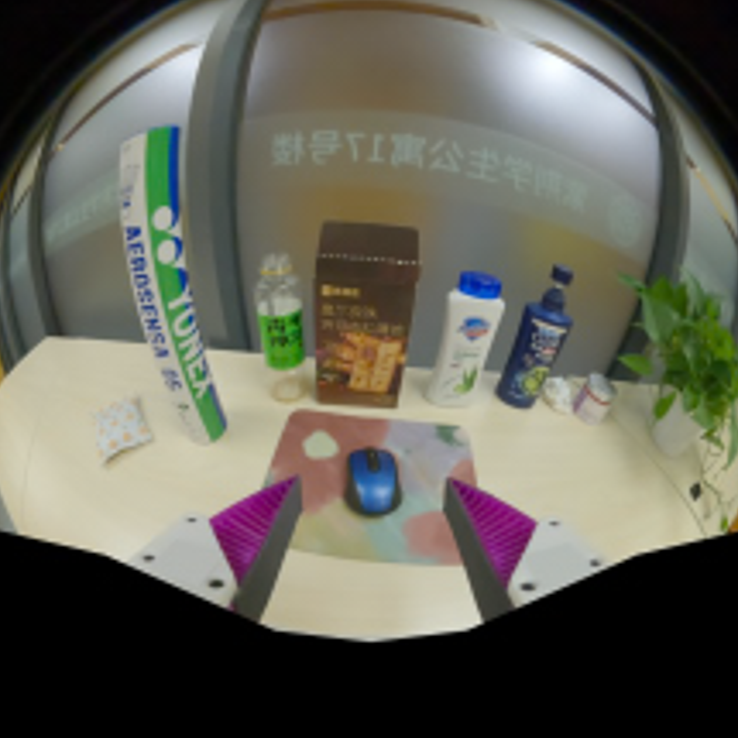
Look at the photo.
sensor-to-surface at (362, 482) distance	30.7 centimetres
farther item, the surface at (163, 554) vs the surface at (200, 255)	the surface at (200, 255)
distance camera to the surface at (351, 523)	29.5 centimetres
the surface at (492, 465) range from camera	37.1 centimetres
